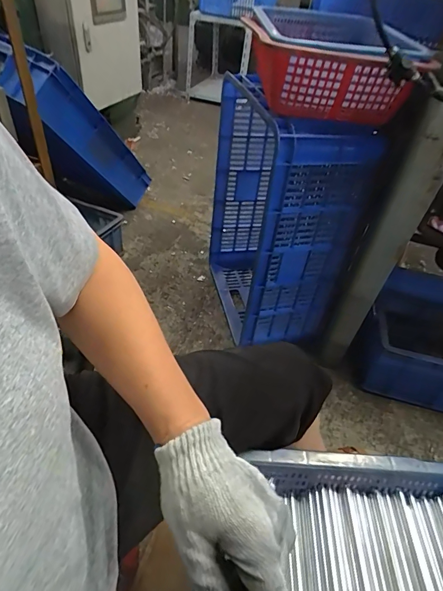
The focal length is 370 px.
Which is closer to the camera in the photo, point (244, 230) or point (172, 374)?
point (172, 374)

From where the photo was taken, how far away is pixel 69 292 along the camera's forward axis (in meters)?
0.285

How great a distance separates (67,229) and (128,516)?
276 millimetres

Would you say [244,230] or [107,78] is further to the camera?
[107,78]

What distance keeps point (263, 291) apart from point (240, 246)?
1.428 feet

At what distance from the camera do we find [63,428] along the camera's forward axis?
0.739ft

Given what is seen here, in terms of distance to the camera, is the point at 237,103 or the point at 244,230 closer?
the point at 237,103

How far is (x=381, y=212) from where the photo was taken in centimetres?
76.2

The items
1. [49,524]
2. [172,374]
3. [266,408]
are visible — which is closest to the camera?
[49,524]

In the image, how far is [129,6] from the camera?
1.573 m

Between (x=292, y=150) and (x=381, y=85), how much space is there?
0.563 ft

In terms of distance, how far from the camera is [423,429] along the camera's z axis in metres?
0.916

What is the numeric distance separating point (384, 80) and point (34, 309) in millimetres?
644

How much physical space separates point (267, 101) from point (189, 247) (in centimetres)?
79.3

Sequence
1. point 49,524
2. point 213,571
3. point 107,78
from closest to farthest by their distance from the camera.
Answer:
point 49,524
point 213,571
point 107,78

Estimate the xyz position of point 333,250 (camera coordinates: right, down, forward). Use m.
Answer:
(0.254, -0.103, 0.844)

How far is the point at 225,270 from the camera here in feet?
4.281

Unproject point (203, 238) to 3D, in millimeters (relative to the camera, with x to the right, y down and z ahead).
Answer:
(-73, -230, 1487)

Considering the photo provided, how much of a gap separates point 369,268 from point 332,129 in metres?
0.323

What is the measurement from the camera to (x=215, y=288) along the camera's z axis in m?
1.241

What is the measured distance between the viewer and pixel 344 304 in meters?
0.930

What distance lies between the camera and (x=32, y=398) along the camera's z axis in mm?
198

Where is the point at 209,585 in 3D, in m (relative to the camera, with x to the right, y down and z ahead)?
(-0.008, 0.183, 0.234)
